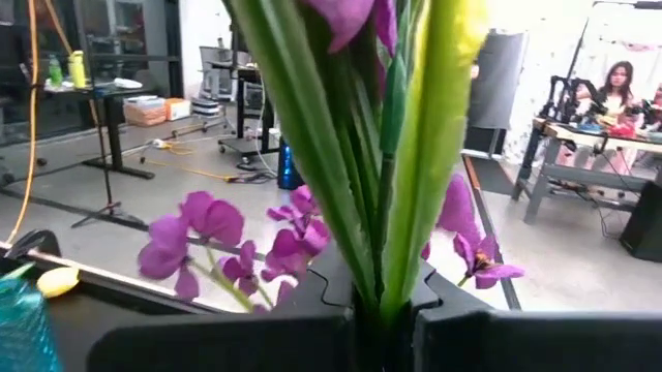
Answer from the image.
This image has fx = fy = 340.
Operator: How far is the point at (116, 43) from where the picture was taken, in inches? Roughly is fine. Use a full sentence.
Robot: The z-distance from the camera to the point at (116, 43) is 155 in.
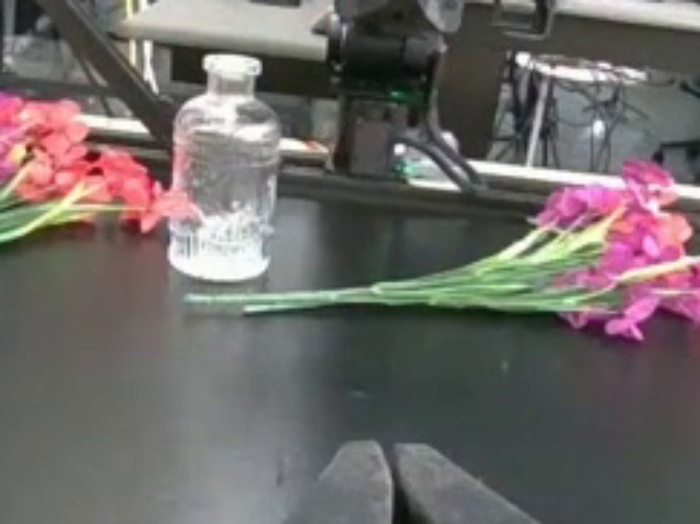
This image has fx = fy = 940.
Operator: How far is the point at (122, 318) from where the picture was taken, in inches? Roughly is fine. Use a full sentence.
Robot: The z-distance from the camera to the point at (122, 318) is 20 in.
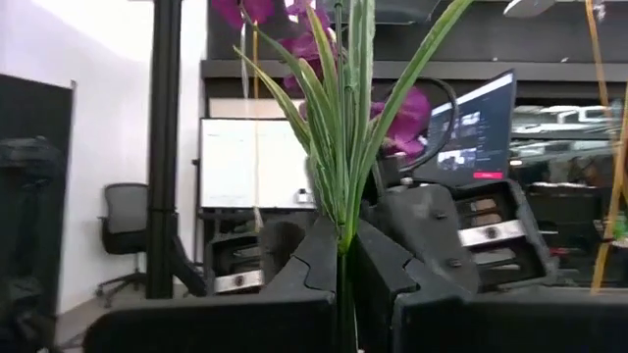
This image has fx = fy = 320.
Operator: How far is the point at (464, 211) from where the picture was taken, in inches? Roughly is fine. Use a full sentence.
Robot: The z-distance from the camera to the point at (464, 211) is 7 in.
